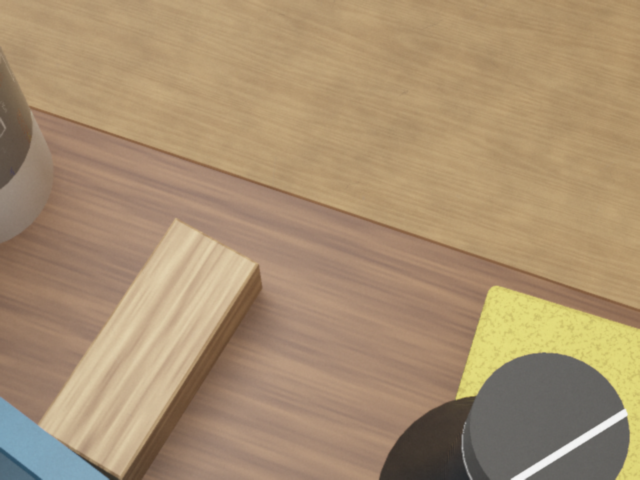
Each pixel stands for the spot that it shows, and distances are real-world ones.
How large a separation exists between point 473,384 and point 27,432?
15.5cm

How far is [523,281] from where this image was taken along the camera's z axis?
0.503 metres

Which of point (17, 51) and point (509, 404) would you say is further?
point (17, 51)

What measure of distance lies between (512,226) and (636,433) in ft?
2.321

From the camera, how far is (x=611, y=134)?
118.8cm

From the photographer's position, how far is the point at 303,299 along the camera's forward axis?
50.1 centimetres

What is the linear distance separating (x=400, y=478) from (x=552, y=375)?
0.270ft

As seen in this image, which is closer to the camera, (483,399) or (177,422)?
(483,399)

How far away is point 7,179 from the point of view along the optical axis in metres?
0.473

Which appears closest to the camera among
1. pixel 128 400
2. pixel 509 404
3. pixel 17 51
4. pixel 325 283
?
pixel 509 404

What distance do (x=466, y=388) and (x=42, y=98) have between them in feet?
2.698

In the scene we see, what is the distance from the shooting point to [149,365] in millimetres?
462

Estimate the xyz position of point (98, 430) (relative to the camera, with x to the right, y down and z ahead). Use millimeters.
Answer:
(-76, 65, 454)

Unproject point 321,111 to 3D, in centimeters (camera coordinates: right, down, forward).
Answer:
(0.1, -11.6, 119.9)

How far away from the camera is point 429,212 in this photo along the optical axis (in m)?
1.163

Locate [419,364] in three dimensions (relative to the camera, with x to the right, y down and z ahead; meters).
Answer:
(0.037, 0.046, 0.491)

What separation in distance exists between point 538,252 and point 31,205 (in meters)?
0.712

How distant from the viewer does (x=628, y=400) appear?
1.513 ft

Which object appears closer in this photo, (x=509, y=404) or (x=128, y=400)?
(x=509, y=404)

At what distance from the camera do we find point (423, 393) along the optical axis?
0.488m

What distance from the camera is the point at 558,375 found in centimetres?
25.2

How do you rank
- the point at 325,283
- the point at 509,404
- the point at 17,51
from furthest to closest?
the point at 17,51 → the point at 325,283 → the point at 509,404

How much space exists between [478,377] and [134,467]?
0.124 metres
